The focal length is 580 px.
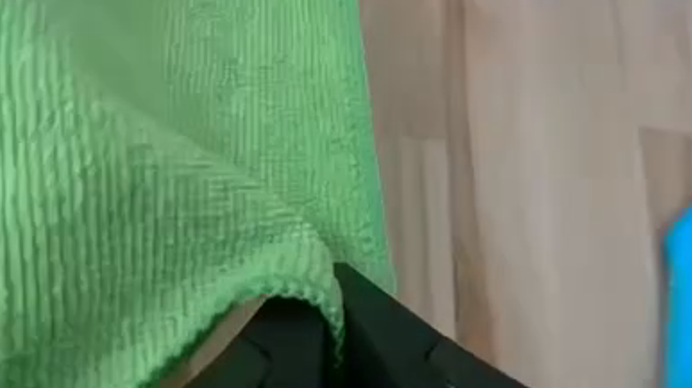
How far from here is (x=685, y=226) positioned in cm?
24.5

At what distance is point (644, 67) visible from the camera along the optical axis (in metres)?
0.266

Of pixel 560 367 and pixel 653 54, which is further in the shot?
pixel 653 54

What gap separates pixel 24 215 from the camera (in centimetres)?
9.5

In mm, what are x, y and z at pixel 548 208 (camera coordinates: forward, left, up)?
(226, -74, -5)

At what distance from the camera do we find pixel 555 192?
0.229 meters

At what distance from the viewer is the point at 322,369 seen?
0.068 metres

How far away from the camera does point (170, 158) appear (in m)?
0.109

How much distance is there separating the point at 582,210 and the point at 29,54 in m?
0.200

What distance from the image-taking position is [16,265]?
9.2cm

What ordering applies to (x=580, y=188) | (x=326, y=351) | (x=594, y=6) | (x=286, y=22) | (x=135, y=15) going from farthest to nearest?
(x=594, y=6)
(x=580, y=188)
(x=286, y=22)
(x=135, y=15)
(x=326, y=351)

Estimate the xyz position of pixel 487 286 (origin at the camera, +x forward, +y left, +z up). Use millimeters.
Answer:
(207, -48, -32)

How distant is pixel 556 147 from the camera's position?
0.234 m

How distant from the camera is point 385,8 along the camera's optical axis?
21.4 cm

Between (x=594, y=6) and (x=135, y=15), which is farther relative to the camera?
(x=594, y=6)

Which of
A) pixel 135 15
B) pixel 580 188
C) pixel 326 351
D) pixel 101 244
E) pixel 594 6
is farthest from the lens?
pixel 594 6

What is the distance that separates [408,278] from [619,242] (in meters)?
0.095

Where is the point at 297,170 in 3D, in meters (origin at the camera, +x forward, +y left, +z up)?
(0.149, 0.013, 0.006)

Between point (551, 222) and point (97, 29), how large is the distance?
0.172m

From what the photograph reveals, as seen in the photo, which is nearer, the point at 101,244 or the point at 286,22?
the point at 101,244

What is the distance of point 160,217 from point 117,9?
6.5 centimetres

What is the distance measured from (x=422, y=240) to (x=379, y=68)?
62 mm
